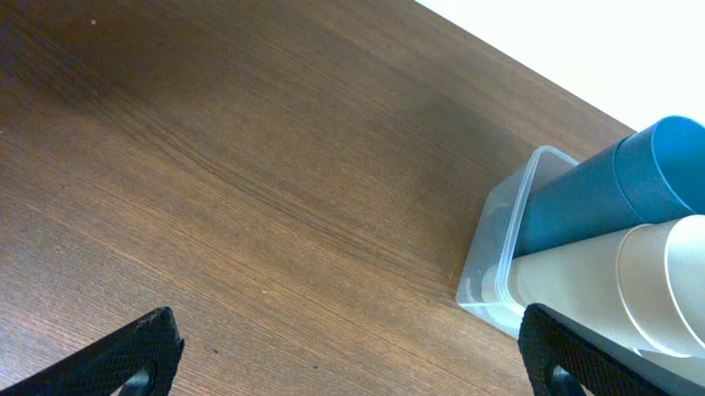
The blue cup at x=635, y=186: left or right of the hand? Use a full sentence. To line up with the blue cup at x=635, y=186, the gripper must shift right.
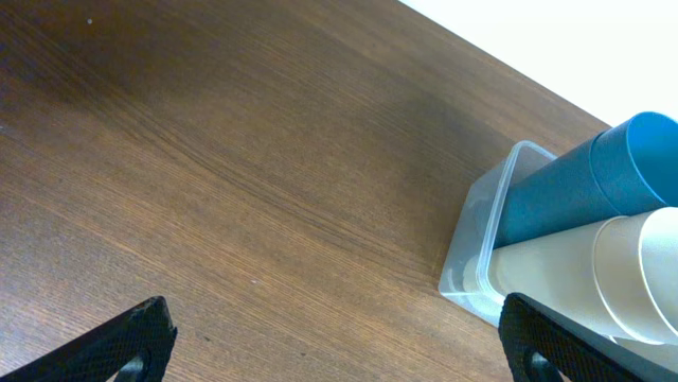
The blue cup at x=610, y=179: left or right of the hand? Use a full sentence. To line up with the blue cup at x=610, y=179, the gripper must shift right.
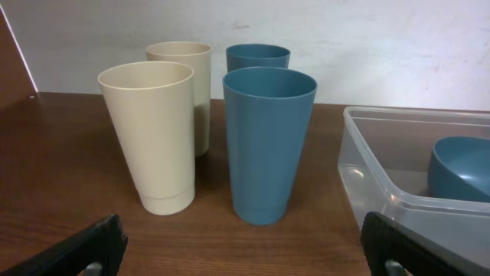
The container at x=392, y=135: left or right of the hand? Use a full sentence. To line up with the container at x=392, y=135, the gripper must shift right.
